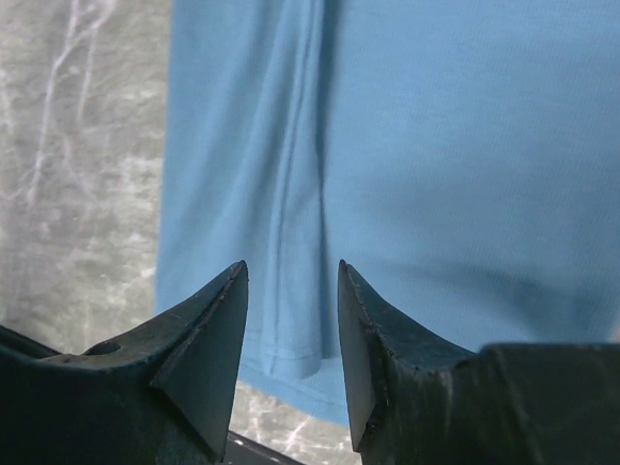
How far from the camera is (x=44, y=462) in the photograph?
4.3 centimetres

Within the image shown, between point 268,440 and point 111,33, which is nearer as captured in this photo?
point 111,33

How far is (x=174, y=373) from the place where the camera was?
0.072 metres

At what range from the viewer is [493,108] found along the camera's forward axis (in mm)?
175

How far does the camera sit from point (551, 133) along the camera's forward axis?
0.169 m

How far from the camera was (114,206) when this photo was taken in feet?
0.898

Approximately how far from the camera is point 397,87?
18.8cm

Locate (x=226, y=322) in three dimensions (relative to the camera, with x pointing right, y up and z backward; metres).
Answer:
(-0.023, -0.024, -0.113)

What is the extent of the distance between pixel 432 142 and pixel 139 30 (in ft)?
0.579

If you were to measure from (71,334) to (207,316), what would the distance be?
285 mm

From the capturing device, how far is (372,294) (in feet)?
0.372

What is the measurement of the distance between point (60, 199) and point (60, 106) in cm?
6.5

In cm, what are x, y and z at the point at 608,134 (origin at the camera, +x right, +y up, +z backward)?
(11.6, 3.8, -16.2)

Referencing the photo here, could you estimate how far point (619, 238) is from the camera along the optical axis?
0.553 ft

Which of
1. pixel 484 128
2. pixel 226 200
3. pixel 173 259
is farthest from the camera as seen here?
pixel 173 259

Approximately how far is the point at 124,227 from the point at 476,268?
0.215 meters

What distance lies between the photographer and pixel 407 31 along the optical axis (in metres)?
0.181

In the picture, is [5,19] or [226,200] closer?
[226,200]

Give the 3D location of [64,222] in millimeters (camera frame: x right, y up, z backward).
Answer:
(-176, 7, -297)

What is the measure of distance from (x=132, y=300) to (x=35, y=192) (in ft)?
0.360

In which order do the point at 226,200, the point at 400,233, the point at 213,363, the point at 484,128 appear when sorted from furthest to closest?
the point at 226,200 → the point at 400,233 → the point at 484,128 → the point at 213,363

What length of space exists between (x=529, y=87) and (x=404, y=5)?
63 mm
